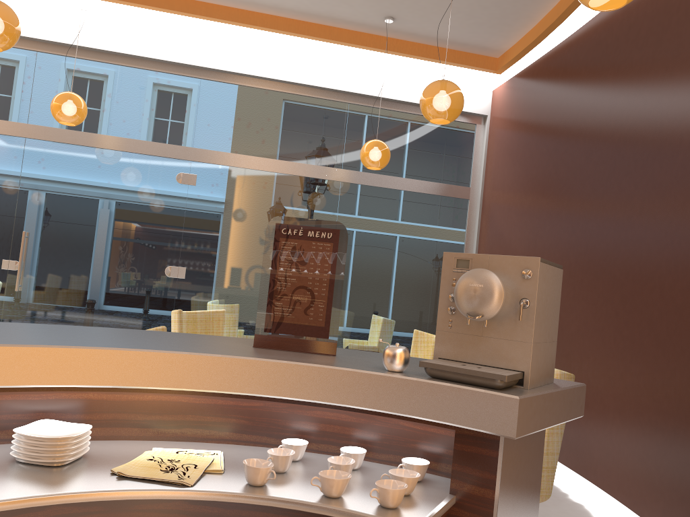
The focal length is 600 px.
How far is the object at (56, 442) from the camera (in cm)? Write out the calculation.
Endpoints: (12, 441), (90, 438)
Physical size: about 19.2 cm
Size in pixels = sqrt((90 - 12)^2 + (441 - 438)^2) = 78 px
Distance = focal length * physical size / size in pixels = 600 * 19.2 / 78 = 147.7 cm
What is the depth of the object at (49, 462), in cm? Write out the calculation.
Endpoints: (10, 454), (88, 450)
Physical size: about 19.2 cm
Size in pixels = sqrt((88 - 10)^2 + (454 - 450)^2) = 78 px
Distance = focal length * physical size / size in pixels = 600 * 19.2 / 78 = 147.7 cm
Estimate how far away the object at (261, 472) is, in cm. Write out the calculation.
Endpoints: (244, 475), (276, 475)
Physical size: about 7.5 cm
Size in pixels = 276 - 244 = 32 px
Distance = focal length * physical size / size in pixels = 600 * 7.5 / 32 = 140.6 cm
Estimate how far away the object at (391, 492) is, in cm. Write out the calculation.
Endpoints: (371, 489), (401, 501)
Physical size: about 7.4 cm
Size in pixels = sqrt((401 - 371)^2 + (501 - 489)^2) = 32 px
Distance = focal length * physical size / size in pixels = 600 * 7.4 / 32 = 138.8 cm
